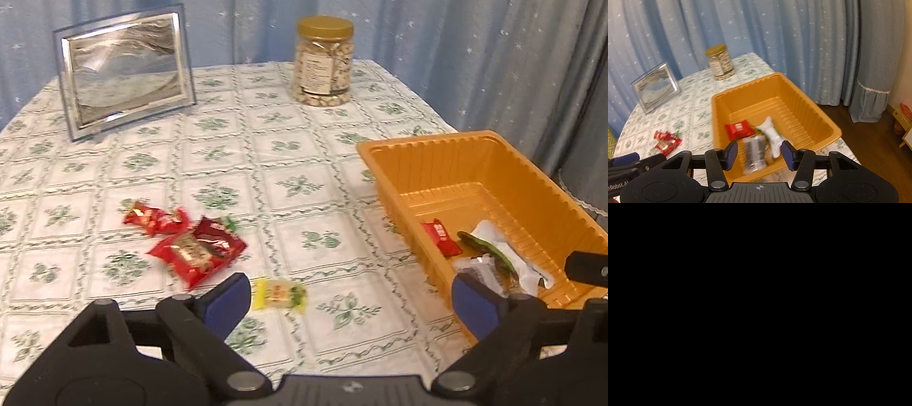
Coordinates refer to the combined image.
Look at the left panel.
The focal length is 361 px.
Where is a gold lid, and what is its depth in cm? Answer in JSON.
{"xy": [325, 28], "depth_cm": 52.6}
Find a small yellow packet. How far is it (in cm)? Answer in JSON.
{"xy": [280, 294], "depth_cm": 29.1}
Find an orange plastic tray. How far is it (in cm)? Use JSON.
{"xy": [531, 170], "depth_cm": 40.4}
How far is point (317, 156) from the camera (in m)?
0.47
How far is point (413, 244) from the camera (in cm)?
34.4
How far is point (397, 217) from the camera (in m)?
0.36
